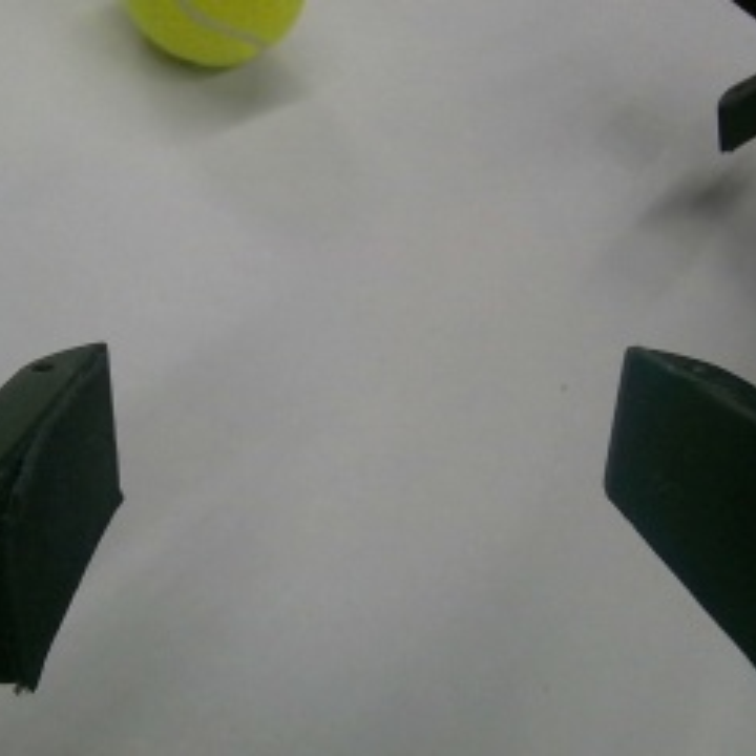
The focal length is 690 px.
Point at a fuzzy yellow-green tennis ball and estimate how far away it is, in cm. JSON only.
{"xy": [215, 33], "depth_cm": 21.4}
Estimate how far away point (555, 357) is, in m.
0.240
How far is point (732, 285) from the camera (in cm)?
29.4
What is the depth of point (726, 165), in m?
0.336
